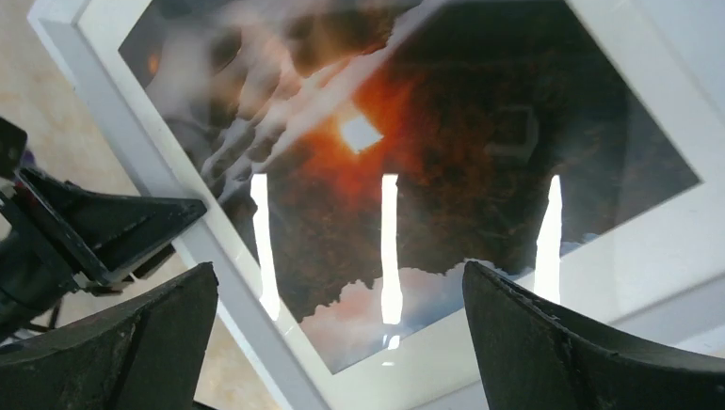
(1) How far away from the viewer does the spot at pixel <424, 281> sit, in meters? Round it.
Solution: Roughly 0.29m.
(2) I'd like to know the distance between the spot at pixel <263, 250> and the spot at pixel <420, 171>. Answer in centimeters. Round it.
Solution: Roughly 15cm.
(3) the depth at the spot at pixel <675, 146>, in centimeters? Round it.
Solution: Roughly 22cm.
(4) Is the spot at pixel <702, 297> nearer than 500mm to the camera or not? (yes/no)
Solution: Yes.
